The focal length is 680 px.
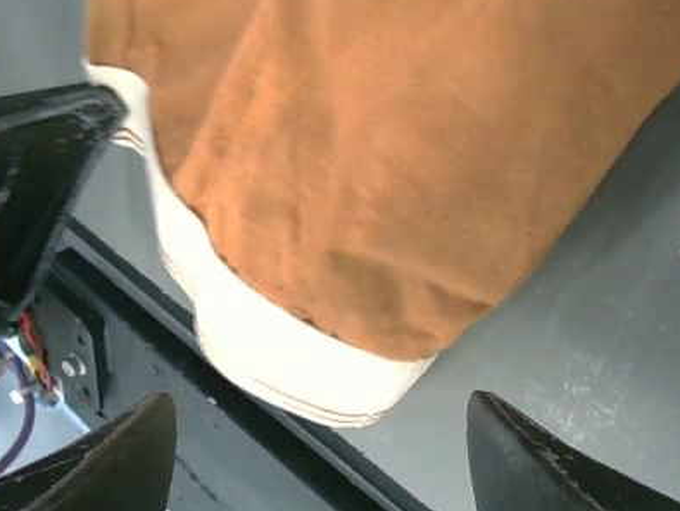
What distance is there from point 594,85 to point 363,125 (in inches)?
1.79

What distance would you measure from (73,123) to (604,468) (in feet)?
0.633

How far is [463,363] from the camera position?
0.189 meters

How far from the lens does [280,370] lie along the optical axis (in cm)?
17.9

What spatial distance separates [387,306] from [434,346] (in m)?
0.016

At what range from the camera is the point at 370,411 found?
0.185m

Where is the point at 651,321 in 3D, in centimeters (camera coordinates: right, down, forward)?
(6.8, 1.5, 14.7)

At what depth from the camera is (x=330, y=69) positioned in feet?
0.472

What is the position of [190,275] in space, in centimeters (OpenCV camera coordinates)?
(-4.1, 0.6, 18.8)

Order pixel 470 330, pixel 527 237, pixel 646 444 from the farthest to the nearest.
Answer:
pixel 470 330
pixel 646 444
pixel 527 237

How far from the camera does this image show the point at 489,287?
0.143 meters

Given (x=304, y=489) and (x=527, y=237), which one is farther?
(x=304, y=489)

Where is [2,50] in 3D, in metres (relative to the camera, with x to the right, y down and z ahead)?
(-0.145, -0.088, 0.296)

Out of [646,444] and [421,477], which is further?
[421,477]

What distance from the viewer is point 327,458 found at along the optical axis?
0.883 feet

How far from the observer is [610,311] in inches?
6.01

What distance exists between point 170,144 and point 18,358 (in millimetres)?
325

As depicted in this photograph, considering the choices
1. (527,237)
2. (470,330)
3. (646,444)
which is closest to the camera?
(527,237)

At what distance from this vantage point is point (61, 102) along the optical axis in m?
0.220

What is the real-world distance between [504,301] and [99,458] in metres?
0.108

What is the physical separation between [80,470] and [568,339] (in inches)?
4.56

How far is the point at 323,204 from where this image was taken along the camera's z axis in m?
0.150

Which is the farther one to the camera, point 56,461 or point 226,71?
point 226,71
